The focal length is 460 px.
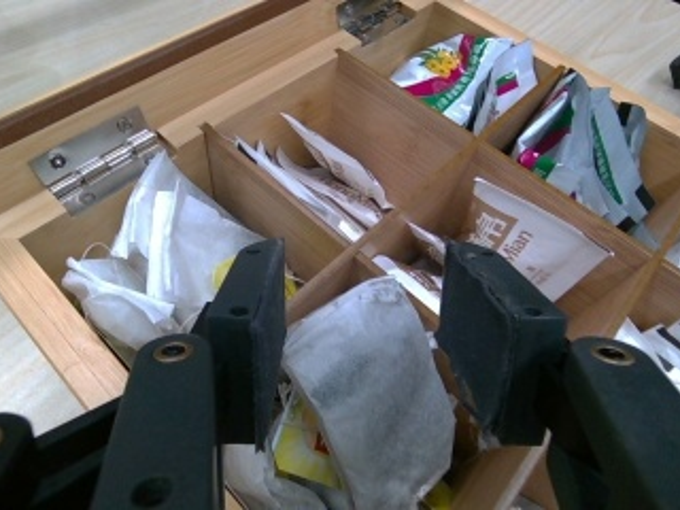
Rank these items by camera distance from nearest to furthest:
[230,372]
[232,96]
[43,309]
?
[230,372], [43,309], [232,96]

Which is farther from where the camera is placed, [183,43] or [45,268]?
[183,43]

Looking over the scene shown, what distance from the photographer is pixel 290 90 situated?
7.15 inches

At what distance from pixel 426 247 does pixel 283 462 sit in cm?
9.1

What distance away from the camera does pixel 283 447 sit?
0.364 ft

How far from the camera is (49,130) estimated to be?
13.6cm

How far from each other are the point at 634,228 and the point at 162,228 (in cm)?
15.2

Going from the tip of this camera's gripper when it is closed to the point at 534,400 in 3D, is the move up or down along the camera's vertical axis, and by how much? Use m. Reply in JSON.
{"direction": "down", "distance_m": 0.017}

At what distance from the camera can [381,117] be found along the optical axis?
195 mm

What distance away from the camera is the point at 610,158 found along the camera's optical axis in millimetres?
166

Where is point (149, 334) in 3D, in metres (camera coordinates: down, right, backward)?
(0.021, -0.051, -0.122)

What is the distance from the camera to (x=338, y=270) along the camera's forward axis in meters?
0.138

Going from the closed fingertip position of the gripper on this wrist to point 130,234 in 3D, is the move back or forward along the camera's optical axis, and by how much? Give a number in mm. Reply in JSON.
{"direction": "forward", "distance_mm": 21}

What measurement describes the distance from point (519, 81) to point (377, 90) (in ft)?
0.223

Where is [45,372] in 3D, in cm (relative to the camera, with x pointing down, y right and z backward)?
(4.7, -11.8, -18.1)

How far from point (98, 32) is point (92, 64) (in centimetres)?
3.4

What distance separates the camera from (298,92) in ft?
0.612

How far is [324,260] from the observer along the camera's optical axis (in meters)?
0.152

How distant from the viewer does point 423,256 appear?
0.567 ft

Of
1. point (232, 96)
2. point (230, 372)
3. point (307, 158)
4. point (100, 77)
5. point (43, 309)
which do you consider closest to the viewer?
point (230, 372)

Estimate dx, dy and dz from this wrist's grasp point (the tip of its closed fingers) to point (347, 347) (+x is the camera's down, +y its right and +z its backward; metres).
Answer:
(0.016, -0.005, -0.003)

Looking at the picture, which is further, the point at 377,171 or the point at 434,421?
the point at 377,171

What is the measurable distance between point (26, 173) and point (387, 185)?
139 millimetres

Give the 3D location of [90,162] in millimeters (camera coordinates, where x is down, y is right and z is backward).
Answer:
(-30, -80, -146)

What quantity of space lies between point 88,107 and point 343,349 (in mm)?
109

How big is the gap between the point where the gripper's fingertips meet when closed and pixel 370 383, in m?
0.025

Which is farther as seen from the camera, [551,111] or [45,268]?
[551,111]
